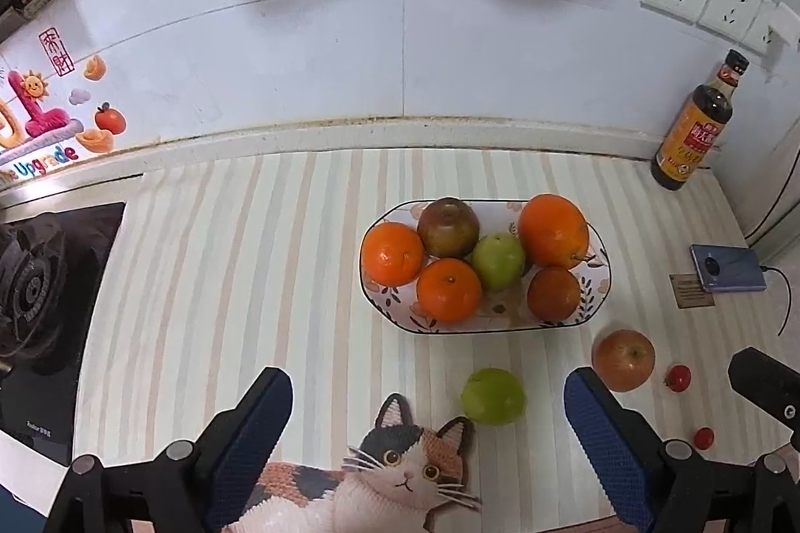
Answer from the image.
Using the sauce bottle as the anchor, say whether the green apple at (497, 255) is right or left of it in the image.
left

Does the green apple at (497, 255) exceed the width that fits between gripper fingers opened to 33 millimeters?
yes

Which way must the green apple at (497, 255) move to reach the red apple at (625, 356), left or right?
right

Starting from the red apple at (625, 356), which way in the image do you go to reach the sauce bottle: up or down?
up

